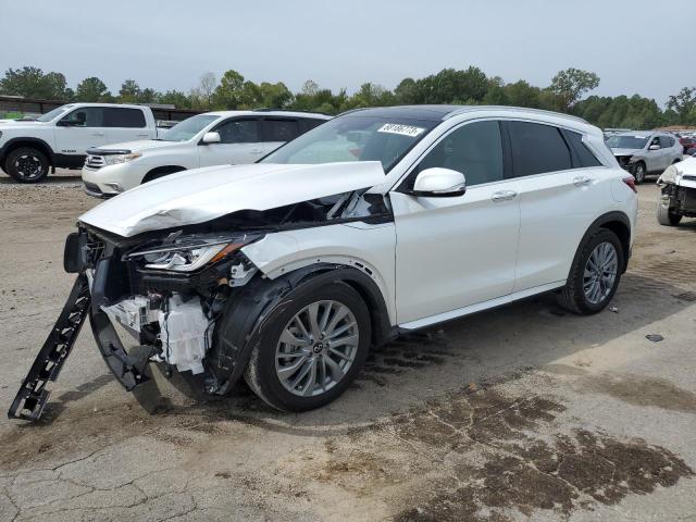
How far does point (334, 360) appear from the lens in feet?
11.7

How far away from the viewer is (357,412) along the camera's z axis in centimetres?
352

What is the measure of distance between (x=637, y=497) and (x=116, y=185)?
29.9 ft

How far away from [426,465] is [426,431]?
0.36 m

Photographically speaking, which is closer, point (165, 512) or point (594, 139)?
point (165, 512)

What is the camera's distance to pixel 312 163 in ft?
14.0

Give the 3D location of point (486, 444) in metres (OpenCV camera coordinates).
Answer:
(0.76, 1.00, 3.21)

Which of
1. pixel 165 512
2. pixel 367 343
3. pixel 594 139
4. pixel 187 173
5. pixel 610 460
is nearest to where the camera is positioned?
pixel 165 512

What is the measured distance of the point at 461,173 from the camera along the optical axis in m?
3.96

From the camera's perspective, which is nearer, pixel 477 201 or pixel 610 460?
pixel 610 460

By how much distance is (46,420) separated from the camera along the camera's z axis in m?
3.41

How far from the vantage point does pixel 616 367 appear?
433 centimetres

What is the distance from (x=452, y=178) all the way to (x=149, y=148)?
7.85m

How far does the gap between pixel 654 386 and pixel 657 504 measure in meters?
1.47

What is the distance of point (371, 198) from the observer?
3.67 m

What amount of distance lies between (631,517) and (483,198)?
2.22 meters

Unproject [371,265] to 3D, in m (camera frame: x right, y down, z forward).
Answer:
(0.14, 0.03, 3.55)

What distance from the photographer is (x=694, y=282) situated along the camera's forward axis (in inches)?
266

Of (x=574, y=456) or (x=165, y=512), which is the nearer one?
(x=165, y=512)

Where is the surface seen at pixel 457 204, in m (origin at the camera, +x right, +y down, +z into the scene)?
(0.74, -0.38, 3.98)

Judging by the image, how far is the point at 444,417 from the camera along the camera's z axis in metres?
3.51

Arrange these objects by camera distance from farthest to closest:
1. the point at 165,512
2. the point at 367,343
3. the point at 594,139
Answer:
the point at 594,139 > the point at 367,343 > the point at 165,512

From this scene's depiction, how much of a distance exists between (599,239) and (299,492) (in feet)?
12.0
